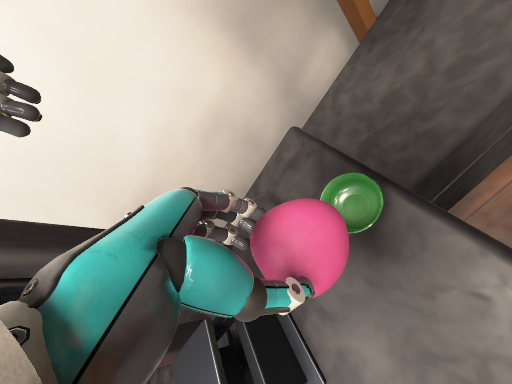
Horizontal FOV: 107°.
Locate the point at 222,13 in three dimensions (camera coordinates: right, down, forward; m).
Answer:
(-0.105, -0.560, 0.596)

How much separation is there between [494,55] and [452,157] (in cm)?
21.0

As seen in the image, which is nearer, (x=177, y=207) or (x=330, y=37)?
(x=177, y=207)

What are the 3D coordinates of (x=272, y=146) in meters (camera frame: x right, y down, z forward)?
(0.084, -0.233, 0.969)

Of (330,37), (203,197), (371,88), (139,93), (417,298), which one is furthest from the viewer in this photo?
(330,37)

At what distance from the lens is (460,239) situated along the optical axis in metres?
0.18

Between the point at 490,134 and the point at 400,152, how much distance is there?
0.20 meters

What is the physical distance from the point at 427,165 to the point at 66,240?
618mm

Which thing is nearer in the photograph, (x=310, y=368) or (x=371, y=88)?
(x=310, y=368)

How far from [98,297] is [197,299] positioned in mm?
23

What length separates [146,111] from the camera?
66.0 centimetres

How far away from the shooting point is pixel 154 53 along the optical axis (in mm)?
583

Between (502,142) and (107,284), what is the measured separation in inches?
34.09

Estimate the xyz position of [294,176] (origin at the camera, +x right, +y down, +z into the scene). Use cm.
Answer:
(7.1, -2.9, 35.1)

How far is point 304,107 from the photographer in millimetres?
916

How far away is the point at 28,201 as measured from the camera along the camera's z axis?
0.67 metres

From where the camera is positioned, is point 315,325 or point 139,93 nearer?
point 315,325

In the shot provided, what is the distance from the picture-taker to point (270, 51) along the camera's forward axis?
714mm

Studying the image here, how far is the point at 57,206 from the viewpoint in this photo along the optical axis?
71.4cm

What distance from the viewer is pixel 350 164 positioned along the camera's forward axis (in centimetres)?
27.8

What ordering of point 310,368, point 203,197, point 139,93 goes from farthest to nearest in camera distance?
1. point 139,93
2. point 310,368
3. point 203,197

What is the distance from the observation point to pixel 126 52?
55.6cm

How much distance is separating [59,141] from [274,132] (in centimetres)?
79.8
